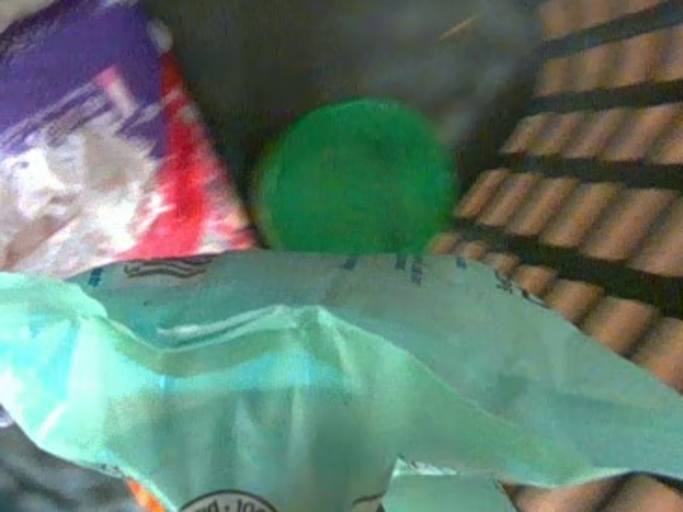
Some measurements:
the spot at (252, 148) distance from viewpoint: 28.3 centimetres
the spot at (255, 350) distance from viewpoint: 8.5 centimetres
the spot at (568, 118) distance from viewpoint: 26.3 centimetres
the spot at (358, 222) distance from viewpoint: 21.3 centimetres
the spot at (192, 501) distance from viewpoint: 7.0 centimetres
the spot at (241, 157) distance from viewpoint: 28.3 centimetres
